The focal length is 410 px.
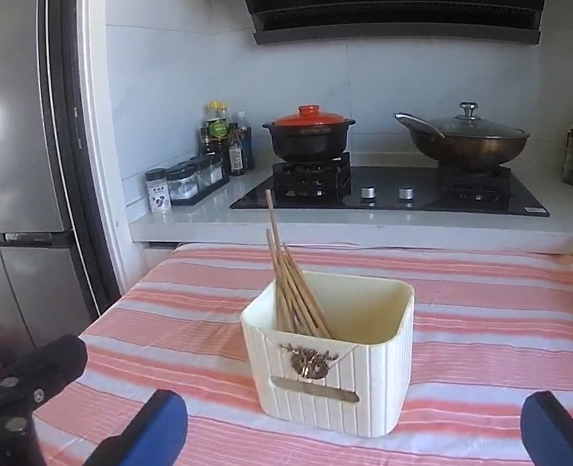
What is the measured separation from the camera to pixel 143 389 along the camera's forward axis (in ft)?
1.615

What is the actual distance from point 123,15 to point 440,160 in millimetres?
890

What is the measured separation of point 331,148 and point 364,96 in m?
0.330

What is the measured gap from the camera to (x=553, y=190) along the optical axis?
96.8 centimetres

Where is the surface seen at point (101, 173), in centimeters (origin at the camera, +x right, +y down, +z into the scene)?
(-44.0, -14.4, 89.9)

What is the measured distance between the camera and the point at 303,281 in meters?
0.487

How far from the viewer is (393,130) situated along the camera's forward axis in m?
1.292

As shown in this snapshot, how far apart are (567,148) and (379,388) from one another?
3.665 feet

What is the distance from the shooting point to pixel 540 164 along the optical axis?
115.8 centimetres

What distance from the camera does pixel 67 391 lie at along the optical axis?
495 mm

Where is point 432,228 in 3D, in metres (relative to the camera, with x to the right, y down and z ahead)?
(0.287, -0.012, 0.780)

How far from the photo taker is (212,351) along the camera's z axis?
1.829 ft

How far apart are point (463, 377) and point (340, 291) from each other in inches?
7.24

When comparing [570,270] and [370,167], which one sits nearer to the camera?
[570,270]

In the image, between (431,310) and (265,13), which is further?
(265,13)

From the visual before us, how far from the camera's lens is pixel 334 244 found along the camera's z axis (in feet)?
2.781

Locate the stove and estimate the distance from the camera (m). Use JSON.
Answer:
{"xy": [391, 192], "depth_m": 1.011}

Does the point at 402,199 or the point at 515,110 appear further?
the point at 515,110
